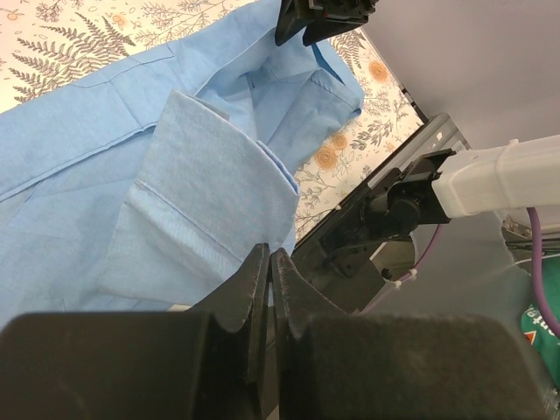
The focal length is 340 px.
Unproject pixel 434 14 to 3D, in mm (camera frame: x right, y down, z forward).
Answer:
(266, -327, 559)

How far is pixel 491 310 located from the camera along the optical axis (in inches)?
23.05

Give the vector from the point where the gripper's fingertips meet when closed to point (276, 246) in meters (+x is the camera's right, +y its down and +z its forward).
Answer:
(0.003, -0.003, 0.002)

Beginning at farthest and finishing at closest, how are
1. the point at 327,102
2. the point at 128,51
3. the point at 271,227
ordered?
the point at 327,102 → the point at 128,51 → the point at 271,227

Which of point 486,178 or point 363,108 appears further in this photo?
point 363,108

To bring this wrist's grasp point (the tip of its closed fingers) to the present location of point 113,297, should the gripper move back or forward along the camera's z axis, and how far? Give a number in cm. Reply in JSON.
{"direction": "forward", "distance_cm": 19.3}

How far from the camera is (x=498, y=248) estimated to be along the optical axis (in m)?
0.63

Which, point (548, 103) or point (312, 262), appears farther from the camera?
point (548, 103)

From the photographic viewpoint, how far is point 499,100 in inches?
22.50

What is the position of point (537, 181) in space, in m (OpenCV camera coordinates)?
(0.230, -0.027, 0.295)

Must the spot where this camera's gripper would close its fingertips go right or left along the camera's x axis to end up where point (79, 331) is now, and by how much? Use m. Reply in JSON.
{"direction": "left", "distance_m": 0.017}

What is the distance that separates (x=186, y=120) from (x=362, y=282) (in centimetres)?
38.5

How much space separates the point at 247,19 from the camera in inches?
17.43

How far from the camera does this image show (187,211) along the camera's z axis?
0.18 metres

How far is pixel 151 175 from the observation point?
18.7cm

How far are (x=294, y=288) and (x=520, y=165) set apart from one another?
0.30m

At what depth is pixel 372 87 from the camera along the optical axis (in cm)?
58.2

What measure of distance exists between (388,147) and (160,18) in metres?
0.39

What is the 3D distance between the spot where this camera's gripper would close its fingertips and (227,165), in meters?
0.05

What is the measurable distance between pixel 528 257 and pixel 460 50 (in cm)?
40.1

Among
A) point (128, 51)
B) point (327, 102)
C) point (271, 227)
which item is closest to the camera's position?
point (271, 227)

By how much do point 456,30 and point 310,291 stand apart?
24.76 inches

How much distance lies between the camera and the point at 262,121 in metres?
0.45

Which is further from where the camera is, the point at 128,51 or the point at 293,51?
the point at 293,51

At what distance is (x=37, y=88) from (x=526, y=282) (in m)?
0.83

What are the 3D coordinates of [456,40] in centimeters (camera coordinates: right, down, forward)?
(30.3, -28.5, 56.1)

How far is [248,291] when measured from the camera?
3.65 inches
